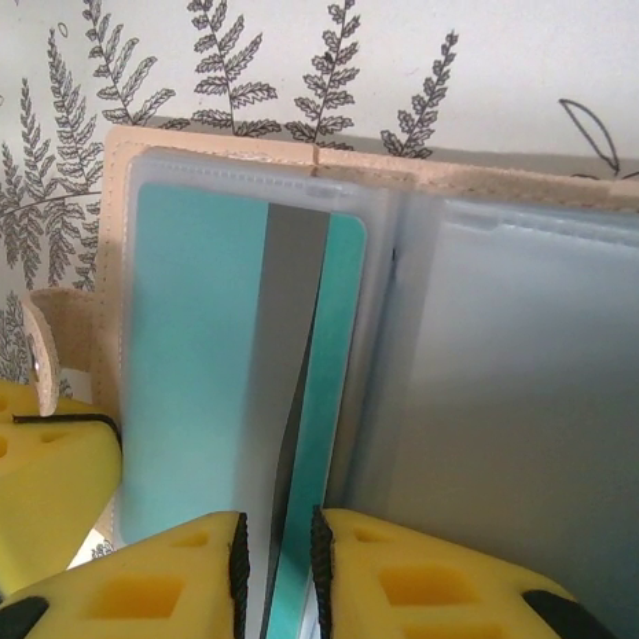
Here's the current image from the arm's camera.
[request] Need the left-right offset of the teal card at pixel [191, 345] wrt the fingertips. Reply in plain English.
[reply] Taken left-right from the claw, the teal card at pixel [191, 345] is located 1.8 cm to the left.
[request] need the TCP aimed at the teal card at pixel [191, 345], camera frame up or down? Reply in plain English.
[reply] For the fingers to point right at the teal card at pixel [191, 345], the wrist-cam view says move up.
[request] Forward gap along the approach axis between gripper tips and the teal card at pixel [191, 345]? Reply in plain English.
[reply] In the gripper's forward direction, the gap from the tips to the teal card at pixel [191, 345] measures 2.7 cm.
